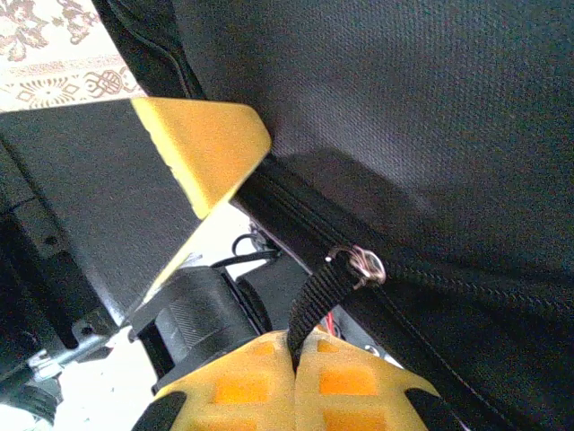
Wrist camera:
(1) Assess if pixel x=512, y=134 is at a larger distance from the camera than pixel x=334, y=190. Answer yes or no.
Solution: No
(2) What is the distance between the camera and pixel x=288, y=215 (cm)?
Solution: 10.6 cm
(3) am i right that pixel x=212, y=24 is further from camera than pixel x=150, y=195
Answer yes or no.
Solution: Yes
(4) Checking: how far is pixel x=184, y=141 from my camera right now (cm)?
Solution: 9.2 cm
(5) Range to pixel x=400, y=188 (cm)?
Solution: 8.5 cm
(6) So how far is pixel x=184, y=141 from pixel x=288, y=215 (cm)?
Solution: 3.7 cm
